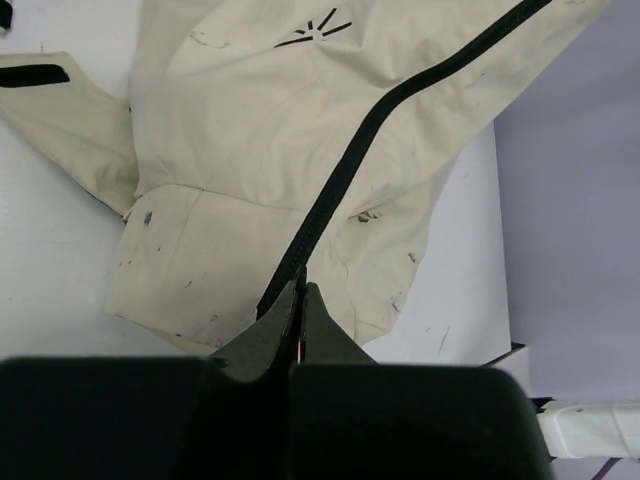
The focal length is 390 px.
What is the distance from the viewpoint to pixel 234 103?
0.260 meters

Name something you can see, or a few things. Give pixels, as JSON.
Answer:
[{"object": "dark zipper", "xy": [361, 150]}]

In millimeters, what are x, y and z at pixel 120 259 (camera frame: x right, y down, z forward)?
(-135, 12, 265)

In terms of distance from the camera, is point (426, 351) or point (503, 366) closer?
point (426, 351)

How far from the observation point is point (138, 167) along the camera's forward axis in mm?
284

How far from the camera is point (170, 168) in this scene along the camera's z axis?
0.846 feet

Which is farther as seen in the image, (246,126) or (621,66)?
(621,66)

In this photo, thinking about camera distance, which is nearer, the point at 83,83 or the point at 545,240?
the point at 83,83

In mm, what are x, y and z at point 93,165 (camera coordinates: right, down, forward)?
(-155, -53, 266)

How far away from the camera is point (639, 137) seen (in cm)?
60.8

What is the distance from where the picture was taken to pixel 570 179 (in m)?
0.685

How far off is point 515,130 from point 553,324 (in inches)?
14.87

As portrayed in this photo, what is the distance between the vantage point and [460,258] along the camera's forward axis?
641mm

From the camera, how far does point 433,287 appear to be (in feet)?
1.926

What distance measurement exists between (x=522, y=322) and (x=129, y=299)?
2.492 ft

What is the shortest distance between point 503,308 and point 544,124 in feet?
1.138

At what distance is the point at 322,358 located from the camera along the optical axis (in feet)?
0.259

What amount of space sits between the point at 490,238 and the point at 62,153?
0.664 meters
